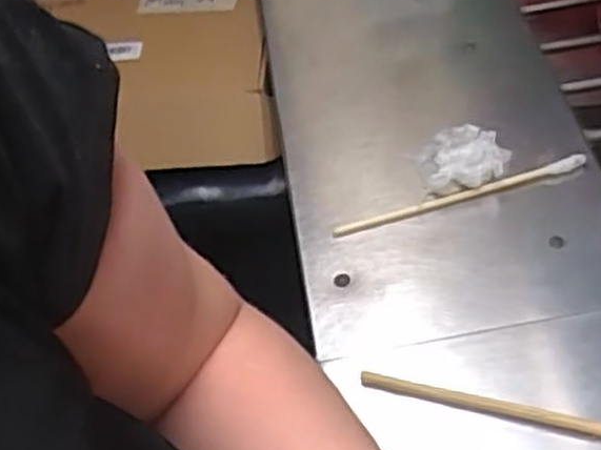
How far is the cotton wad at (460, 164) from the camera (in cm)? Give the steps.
Endpoints: (422, 172), (511, 151)
True span ~ 6.8 cm
Span in the image = sqrt((511 - 422)**2 + (172 - 151)**2) = 91 px
Focal length ~ 790 px
Depth = focal length * true span / span in the image = 790 * 6.8 / 91 = 59.0 cm
